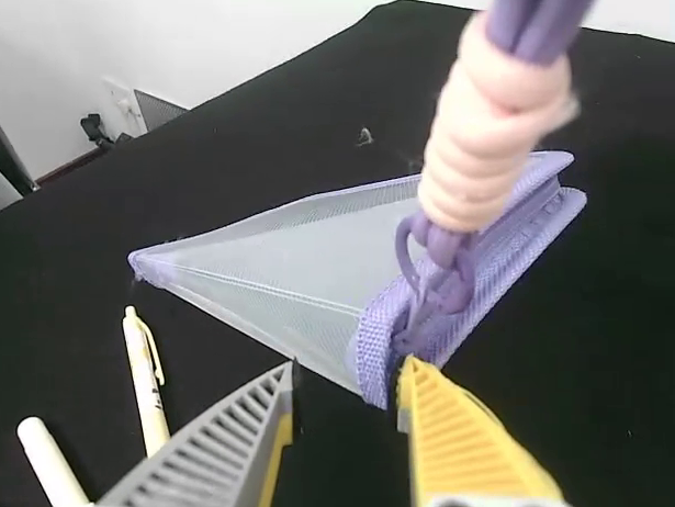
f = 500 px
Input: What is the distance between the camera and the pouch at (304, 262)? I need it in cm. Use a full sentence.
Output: Seen from the camera, the pouch at (304, 262) lies at a depth of 26.4cm.
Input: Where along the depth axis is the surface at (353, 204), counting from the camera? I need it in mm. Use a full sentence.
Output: The camera is separated from the surface at (353, 204) by 301mm.
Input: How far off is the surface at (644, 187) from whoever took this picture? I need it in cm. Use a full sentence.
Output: In this image, the depth of the surface at (644, 187) is roughly 32.6cm.
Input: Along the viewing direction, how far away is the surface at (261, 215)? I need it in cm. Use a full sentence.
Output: The depth of the surface at (261, 215) is 30.5cm.
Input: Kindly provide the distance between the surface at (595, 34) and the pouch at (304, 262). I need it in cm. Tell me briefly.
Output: Straight-line distance, the surface at (595, 34) to the pouch at (304, 262): 37.3cm.
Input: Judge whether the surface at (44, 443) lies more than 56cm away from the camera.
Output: No
